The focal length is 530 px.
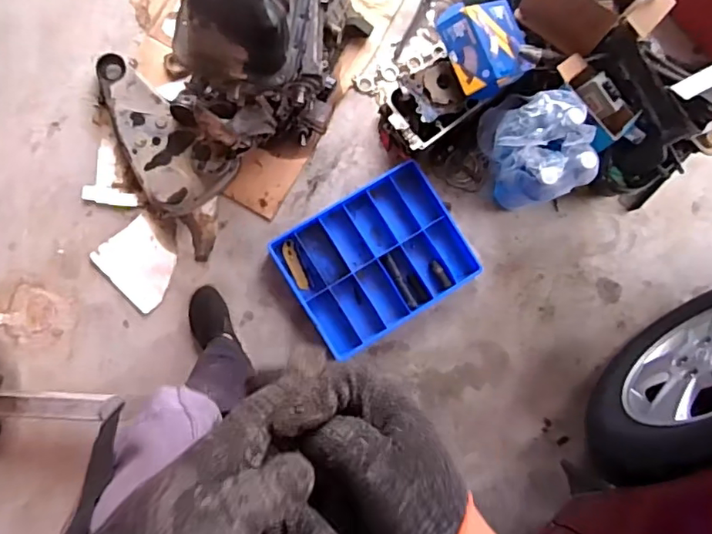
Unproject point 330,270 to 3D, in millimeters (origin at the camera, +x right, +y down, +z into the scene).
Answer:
(-64, 9, 1395)

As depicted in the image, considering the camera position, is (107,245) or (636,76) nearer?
(636,76)

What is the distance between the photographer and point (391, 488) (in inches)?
11.00

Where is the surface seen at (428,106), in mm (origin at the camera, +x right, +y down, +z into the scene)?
(182, -393, 1294)

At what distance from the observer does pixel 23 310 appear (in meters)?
1.375

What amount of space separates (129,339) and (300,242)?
49.8 cm

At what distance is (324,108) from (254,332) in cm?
62.1

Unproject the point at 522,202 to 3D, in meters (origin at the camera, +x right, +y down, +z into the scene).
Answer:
(0.424, -0.165, 1.331)

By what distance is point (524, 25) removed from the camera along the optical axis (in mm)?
1317

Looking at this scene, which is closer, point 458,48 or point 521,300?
point 458,48

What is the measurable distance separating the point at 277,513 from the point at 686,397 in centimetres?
114.3

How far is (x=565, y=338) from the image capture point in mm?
1457

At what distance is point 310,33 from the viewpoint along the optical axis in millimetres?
1001

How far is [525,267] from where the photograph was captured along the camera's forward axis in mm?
1525

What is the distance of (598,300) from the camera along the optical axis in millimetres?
1424

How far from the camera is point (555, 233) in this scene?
1.475 m

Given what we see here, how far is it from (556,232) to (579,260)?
0.106 m

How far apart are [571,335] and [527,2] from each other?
871mm

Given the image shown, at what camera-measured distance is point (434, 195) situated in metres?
1.389

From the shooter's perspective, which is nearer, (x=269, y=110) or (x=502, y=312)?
(x=269, y=110)

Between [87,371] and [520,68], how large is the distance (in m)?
1.303
